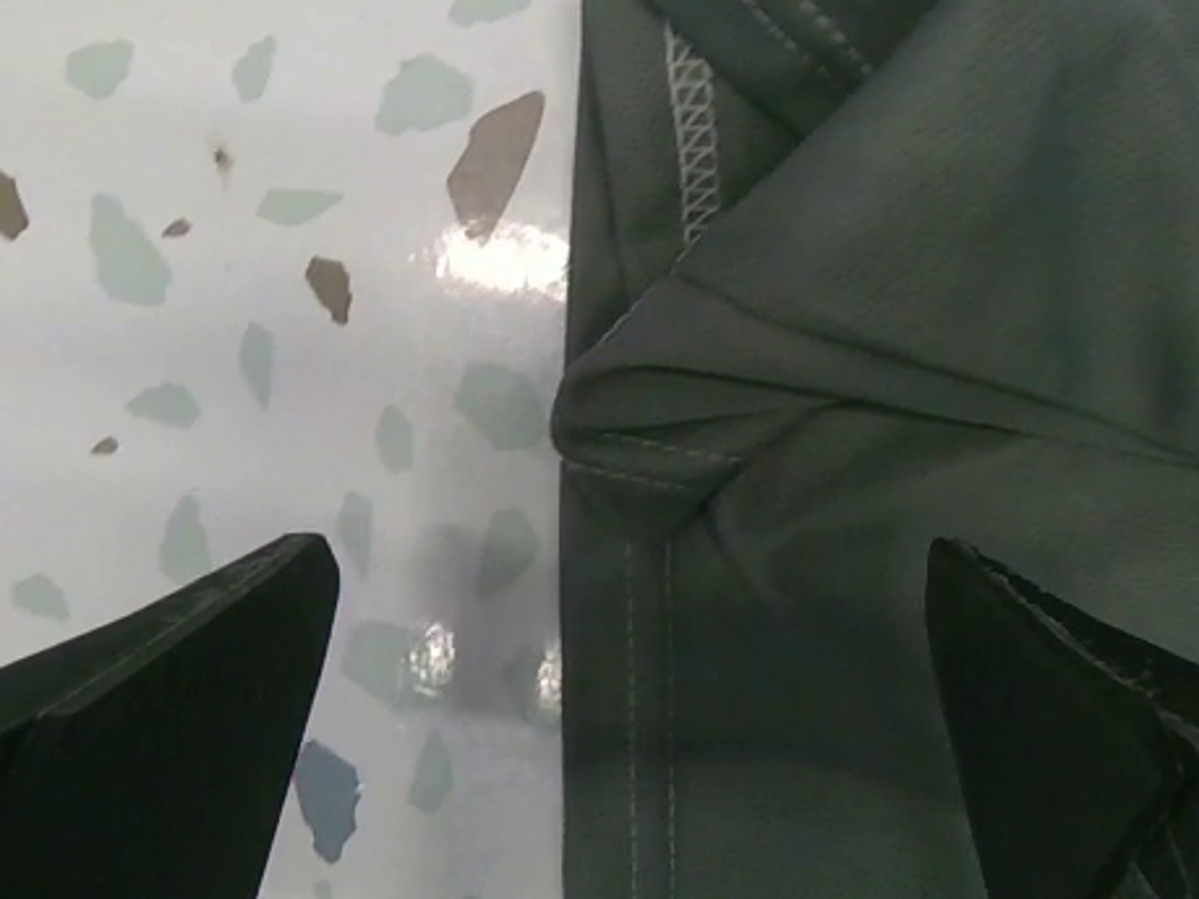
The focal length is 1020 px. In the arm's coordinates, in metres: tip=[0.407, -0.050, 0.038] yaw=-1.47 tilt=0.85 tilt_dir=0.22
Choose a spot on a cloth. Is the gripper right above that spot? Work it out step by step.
Cloth: at (1040, 192)
Spot straight below the gripper: (649, 542)
Offset right in the image ≈ 0.058 m
Offset up in the image ≈ 0.052 m
Image right, in the arm's axes = (cos(yaw), sin(yaw)) = (cos(-1.47), sin(-1.47)) = (0.101, -0.995)
Image up, in the arm's axes = (-sin(yaw), cos(yaw)) = (0.995, 0.101)
Move = offset right × image right + offset up × image up = 0.058 × (0.101, -0.995) + 0.052 × (0.995, 0.101) = (0.058, -0.052) m
New position = tip + move = (0.407, -0.050) + (0.058, -0.052) = (0.465, -0.102) m
Length of the move = √(0.058² + (-0.052)²) = 0.078 m
Lined up (within 0.02 m)? 0.078 ≥ 0.02, so no
